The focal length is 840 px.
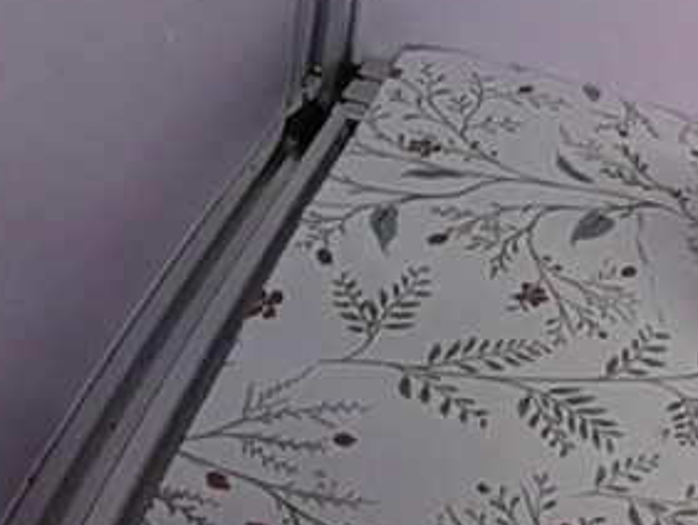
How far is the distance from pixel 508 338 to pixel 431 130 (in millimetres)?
143

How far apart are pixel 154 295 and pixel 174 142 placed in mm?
68

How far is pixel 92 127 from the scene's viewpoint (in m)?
0.290

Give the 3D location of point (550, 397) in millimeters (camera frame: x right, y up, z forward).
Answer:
(72, -49, 296)

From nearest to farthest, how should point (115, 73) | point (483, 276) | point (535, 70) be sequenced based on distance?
point (115, 73) < point (483, 276) < point (535, 70)

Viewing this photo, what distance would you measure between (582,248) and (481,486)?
0.139m

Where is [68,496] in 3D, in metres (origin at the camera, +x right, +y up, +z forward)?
(-0.103, -0.082, 0.286)

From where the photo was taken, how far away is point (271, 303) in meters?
0.320

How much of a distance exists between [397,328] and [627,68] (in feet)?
0.806

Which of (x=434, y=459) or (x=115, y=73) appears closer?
(x=434, y=459)

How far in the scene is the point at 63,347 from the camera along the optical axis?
1.017ft

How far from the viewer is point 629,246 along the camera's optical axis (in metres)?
0.365

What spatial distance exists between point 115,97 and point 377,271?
0.403ft

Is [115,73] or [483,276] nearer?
[115,73]

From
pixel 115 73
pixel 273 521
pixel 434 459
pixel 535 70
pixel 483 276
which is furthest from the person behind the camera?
pixel 535 70

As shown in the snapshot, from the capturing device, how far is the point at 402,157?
15.72 inches

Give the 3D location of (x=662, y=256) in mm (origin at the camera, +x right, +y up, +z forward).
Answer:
(141, 3, 362)

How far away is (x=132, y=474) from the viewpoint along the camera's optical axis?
27.1 centimetres

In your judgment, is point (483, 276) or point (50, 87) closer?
point (50, 87)

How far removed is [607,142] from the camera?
1.408 ft

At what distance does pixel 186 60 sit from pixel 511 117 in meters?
0.178

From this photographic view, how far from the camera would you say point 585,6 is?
447mm

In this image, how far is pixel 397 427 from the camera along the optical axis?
281 millimetres
